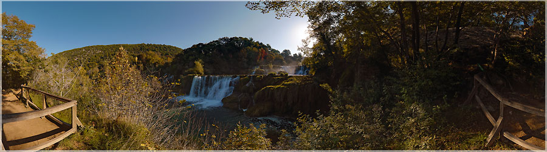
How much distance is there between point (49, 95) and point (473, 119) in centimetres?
1002

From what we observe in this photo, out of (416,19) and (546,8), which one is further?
(416,19)

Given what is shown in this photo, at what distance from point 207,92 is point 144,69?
24996 millimetres

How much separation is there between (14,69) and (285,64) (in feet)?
179

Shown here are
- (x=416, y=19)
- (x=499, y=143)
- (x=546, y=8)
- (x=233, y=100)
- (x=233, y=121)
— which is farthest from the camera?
(x=233, y=100)

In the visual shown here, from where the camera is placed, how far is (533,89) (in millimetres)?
4582

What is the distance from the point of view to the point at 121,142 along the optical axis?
12.9ft

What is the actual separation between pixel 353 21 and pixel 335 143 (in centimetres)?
492

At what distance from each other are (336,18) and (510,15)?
492cm

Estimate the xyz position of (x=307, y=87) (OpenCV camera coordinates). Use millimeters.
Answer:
(2449, 845, 13234)

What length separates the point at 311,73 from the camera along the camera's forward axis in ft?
48.6

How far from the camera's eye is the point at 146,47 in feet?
192

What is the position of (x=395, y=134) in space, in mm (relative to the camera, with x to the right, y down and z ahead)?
(2985, 1422, 4547)

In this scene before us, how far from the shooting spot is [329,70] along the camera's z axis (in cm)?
1275

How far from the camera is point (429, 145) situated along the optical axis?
375 cm

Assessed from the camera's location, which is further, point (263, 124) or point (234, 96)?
point (234, 96)

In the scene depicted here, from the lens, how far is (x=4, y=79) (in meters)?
9.84

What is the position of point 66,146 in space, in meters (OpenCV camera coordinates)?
(-3.95, 1.34, 3.54)

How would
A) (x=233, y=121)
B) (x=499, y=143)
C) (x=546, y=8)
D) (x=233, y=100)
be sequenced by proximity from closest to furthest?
(x=499, y=143) → (x=546, y=8) → (x=233, y=121) → (x=233, y=100)

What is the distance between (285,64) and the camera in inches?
2395

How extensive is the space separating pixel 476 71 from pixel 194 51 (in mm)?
47861

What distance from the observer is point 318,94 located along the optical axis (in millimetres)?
12586

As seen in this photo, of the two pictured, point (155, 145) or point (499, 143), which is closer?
point (499, 143)
